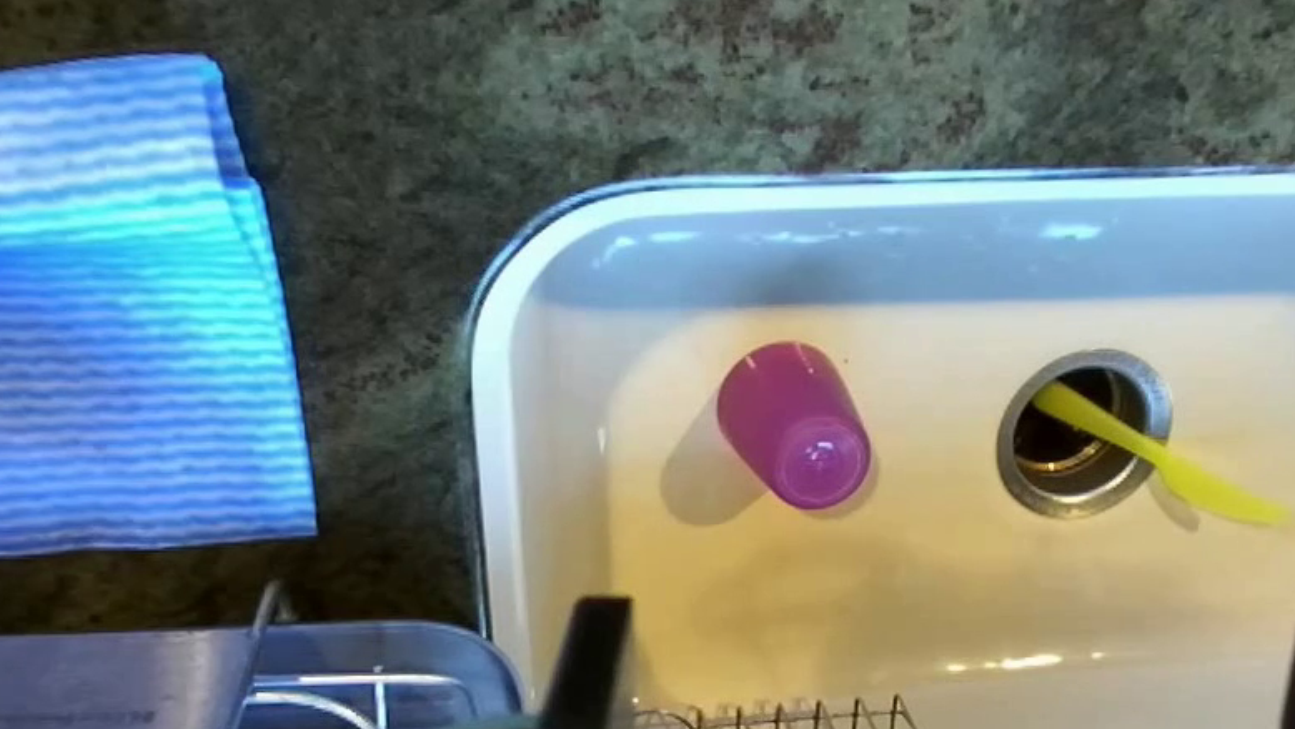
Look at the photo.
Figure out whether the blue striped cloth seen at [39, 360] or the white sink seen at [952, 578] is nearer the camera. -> The blue striped cloth.
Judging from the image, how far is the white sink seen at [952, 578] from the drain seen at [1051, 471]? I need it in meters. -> Estimated: 0.092 m.
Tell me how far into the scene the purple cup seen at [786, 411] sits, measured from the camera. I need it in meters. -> 0.640 m, roughly.
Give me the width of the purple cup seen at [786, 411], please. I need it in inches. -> 2.8 in wide.
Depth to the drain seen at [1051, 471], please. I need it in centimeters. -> Close to 77.5 cm.
